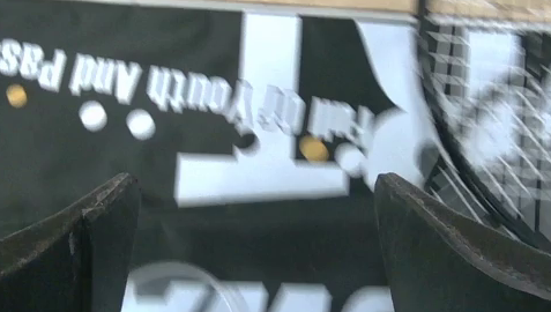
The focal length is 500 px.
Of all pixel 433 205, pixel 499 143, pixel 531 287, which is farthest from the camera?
pixel 499 143

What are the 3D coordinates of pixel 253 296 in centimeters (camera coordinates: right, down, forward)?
(-1.0, 6.4, 23.4)

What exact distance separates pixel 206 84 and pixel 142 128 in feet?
0.124

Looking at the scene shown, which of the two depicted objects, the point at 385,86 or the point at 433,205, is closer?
the point at 433,205

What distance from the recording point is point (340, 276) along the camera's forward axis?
24.0 cm

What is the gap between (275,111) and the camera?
0.249 m

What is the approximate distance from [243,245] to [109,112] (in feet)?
0.301

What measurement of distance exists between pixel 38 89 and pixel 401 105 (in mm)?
181

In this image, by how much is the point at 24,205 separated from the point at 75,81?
0.209 ft

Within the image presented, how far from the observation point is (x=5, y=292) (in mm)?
71

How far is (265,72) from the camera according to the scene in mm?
251

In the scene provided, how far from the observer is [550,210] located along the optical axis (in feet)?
0.808

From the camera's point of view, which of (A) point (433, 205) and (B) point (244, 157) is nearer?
(A) point (433, 205)

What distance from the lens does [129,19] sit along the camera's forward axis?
0.250 m

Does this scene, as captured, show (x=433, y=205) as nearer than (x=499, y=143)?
Yes

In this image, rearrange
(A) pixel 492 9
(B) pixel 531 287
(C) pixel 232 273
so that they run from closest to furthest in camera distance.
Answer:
(B) pixel 531 287, (C) pixel 232 273, (A) pixel 492 9

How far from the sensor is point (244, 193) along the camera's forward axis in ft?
0.794

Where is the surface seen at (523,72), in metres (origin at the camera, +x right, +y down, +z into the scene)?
(0.130, -0.044, 0.263)

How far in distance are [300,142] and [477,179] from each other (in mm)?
89

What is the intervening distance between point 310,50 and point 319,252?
0.100m

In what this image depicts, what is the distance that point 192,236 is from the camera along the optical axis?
23.5 cm

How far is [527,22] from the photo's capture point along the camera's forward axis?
282mm

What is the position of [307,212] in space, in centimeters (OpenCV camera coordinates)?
(1.5, 2.7, 24.4)
